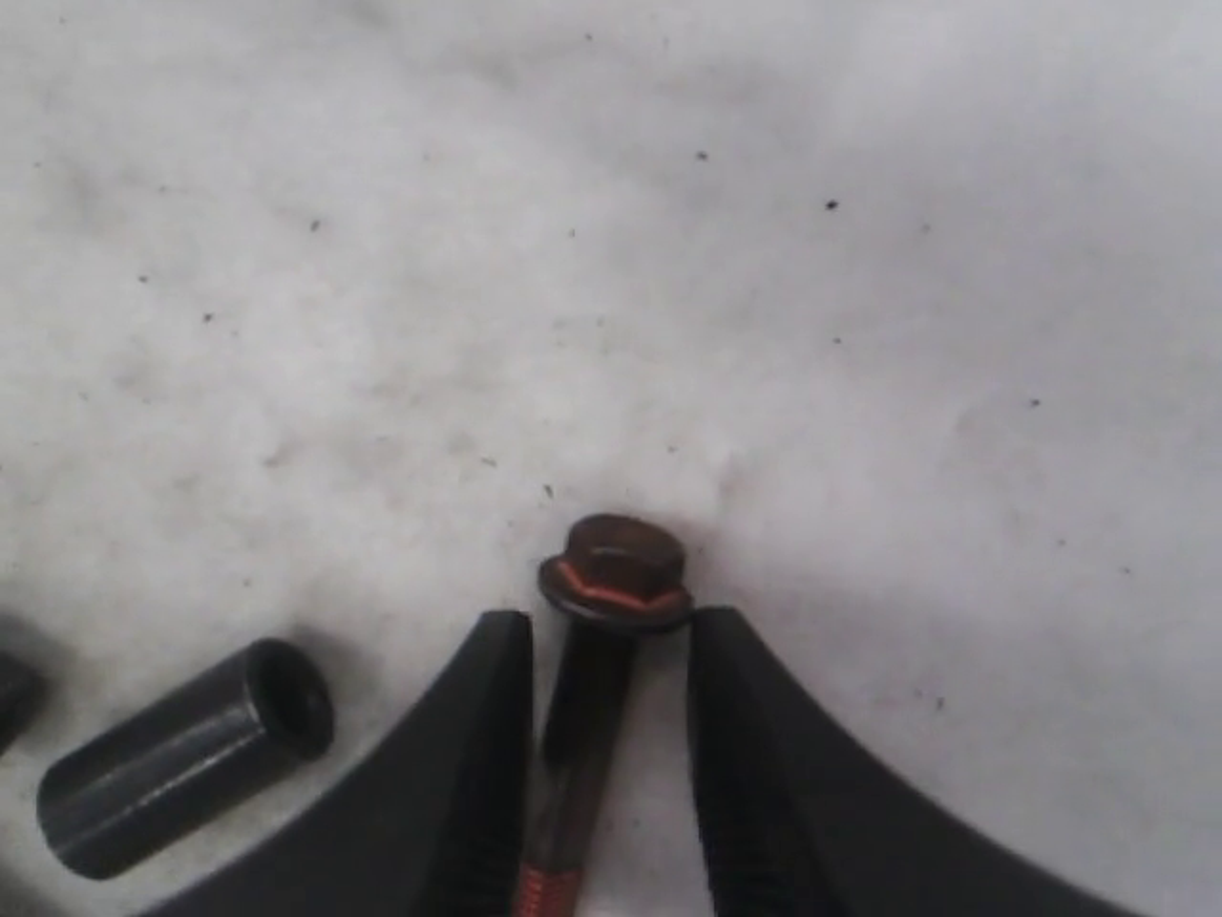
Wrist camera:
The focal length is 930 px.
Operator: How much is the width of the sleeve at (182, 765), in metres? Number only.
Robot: 0.017
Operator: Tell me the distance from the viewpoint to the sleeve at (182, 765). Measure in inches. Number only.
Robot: 4.8
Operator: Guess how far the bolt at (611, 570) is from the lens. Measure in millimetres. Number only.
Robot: 121
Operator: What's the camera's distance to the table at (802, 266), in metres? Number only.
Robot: 0.127
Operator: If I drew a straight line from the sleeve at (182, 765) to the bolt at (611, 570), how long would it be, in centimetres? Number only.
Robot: 6.1
